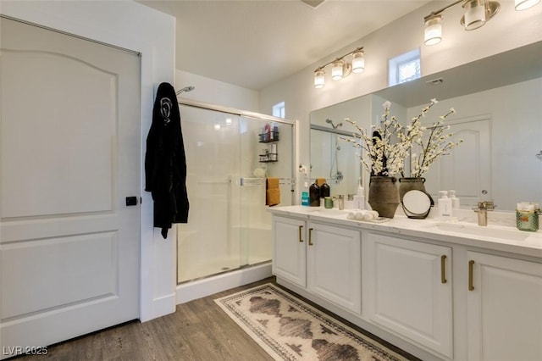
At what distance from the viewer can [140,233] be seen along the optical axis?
75.5 inches

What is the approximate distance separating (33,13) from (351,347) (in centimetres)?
299

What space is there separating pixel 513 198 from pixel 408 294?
0.91 meters

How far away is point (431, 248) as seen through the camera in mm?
1368

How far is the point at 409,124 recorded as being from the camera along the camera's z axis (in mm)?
1965

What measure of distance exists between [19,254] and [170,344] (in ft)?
3.69

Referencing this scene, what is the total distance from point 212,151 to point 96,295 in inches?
63.1

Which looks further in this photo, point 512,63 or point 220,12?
point 220,12

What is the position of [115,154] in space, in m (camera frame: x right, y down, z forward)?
(-1.19, -0.20, 1.83)

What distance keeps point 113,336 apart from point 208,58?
2.80 metres

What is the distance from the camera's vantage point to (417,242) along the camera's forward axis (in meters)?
1.43

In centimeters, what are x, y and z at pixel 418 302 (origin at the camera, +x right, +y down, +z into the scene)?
(87, 72, 141)

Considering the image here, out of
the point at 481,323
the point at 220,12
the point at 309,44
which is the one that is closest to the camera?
the point at 481,323

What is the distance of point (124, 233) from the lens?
1.86 meters

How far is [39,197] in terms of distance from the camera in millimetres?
1580

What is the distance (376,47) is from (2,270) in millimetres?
3263

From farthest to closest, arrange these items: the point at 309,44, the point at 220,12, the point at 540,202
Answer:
the point at 309,44, the point at 220,12, the point at 540,202

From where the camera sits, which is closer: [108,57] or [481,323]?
[481,323]

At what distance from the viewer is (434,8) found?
6.00ft

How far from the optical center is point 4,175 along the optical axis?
1479mm

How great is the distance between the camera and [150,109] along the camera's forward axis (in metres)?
1.95

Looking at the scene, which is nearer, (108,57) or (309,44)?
(108,57)

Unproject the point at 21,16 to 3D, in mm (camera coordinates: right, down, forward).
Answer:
(-1561, -1026, 1496)
